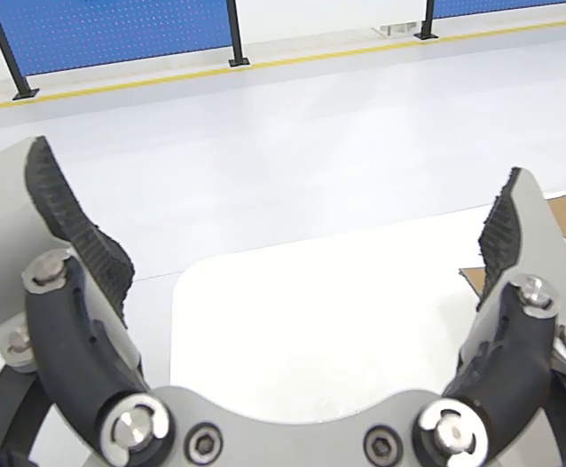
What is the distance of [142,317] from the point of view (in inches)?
51.65

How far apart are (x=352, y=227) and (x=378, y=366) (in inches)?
43.65

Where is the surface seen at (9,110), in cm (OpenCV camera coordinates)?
(-163.3, -71.3, 241.1)

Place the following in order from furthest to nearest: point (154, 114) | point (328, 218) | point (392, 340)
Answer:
point (154, 114), point (328, 218), point (392, 340)

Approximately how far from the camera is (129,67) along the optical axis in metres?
2.705

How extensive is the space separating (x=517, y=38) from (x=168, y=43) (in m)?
2.364

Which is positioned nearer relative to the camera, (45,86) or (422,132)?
(422,132)

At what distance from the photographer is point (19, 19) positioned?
2.315 meters

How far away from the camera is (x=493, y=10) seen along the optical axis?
2.801 m

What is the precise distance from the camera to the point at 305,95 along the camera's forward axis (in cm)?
226.4

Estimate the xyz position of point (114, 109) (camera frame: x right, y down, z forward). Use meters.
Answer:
(-0.949, -0.685, 2.308)

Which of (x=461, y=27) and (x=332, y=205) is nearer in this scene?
(x=332, y=205)

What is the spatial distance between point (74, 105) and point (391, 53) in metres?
2.004

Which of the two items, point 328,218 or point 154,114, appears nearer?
point 328,218

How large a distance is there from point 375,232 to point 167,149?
1607mm

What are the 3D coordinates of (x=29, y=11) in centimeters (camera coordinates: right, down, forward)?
(-151.9, -129.4, 230.3)

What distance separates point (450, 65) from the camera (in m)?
2.424

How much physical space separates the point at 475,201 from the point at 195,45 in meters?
1.985

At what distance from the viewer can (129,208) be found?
5.544 ft

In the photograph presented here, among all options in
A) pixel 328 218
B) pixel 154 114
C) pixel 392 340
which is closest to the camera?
pixel 392 340

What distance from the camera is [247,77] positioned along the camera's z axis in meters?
2.496

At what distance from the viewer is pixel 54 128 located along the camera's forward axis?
2207 millimetres

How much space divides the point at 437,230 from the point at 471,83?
80.73 inches
